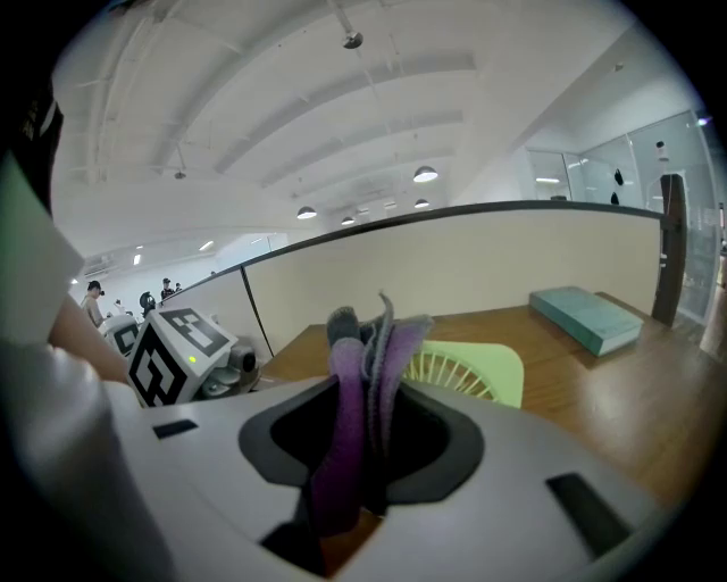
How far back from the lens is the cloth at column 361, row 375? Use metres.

0.09 metres

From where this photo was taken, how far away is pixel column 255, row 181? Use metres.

3.36 metres

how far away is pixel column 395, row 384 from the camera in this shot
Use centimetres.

8 centimetres

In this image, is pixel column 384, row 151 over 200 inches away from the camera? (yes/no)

no

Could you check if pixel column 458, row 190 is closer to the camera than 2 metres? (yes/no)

no

